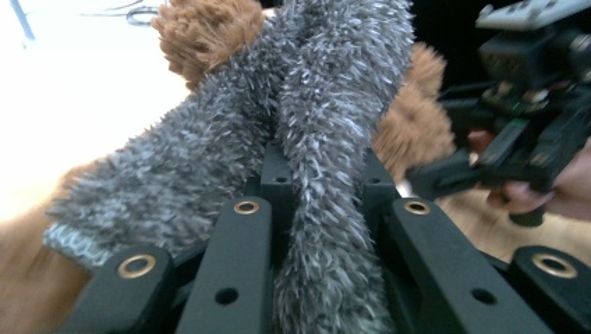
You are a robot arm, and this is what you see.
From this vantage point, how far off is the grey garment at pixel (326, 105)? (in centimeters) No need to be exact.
9
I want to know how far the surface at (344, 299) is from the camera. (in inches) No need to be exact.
3
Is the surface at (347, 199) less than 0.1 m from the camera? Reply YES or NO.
YES
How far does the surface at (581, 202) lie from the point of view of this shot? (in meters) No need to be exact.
0.21
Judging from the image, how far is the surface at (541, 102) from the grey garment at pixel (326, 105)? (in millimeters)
173
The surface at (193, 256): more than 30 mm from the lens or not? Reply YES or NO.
YES
